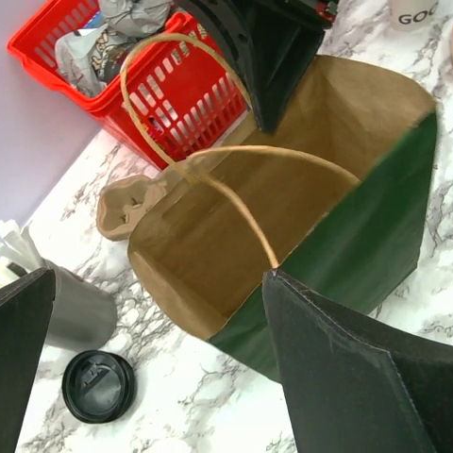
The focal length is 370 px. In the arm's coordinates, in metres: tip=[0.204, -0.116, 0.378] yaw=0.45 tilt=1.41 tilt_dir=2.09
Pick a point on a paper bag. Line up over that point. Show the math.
Paper bag: at (343, 240)
Where the gripper would land: (263, 361)
Gap right in the picture ≈ 0.078 m
Gap up in the picture ≈ 0.068 m
Picture right, in the arm's axes = (cos(yaw), sin(yaw)) = (cos(0.45), sin(0.45)) = (0.900, 0.435)
Picture up, in the arm's axes = (-sin(yaw), cos(yaw)) = (-0.435, 0.900)
Move = gap right · picture right + gap up · picture up = 0.078 · (0.900, 0.435) + 0.068 · (-0.435, 0.900) = (0.041, 0.095) m
Goal = tip + move = (0.204, -0.116) + (0.041, 0.095) = (0.245, -0.021) m
Length of the move = √(0.041² + 0.095²) = 0.103 m
Lined up already (within 0.02 m)? 0.103 ≥ 0.02, so no
